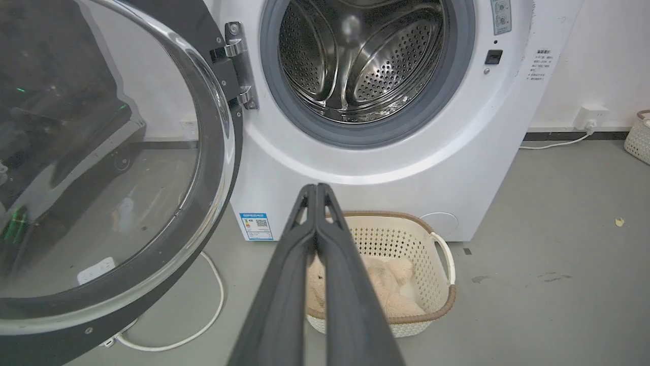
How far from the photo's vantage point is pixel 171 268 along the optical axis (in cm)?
27.3

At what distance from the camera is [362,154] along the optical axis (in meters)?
0.51

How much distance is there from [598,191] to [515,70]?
2.545 ft

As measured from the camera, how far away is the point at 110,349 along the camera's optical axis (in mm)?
516

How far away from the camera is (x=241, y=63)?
15.93 inches

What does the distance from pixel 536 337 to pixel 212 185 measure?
0.69 m

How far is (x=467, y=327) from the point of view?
51.6cm

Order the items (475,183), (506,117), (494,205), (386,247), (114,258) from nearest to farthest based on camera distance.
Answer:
1. (114,258)
2. (506,117)
3. (475,183)
4. (386,247)
5. (494,205)

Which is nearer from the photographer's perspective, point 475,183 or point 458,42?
point 458,42

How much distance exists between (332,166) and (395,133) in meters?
0.14

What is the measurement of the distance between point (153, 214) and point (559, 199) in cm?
109.6

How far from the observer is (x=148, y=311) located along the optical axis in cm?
57.9

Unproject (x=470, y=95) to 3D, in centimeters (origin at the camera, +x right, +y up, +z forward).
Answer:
(25.5, 14.3, 42.3)

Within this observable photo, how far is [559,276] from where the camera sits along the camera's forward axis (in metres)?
0.59

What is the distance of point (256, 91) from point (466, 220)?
55.2 centimetres

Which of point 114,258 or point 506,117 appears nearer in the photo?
point 114,258

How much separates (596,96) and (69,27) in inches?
58.24

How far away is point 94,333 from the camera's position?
28.5 centimetres

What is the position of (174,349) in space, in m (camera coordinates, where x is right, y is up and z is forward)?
(-0.318, -0.366, 0.513)

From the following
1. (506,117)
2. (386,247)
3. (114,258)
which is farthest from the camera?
(386,247)

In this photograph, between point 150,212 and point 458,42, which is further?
point 458,42

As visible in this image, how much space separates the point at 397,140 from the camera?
0.49 m

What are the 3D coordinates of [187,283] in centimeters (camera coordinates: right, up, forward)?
(-35.0, -27.3, 63.0)
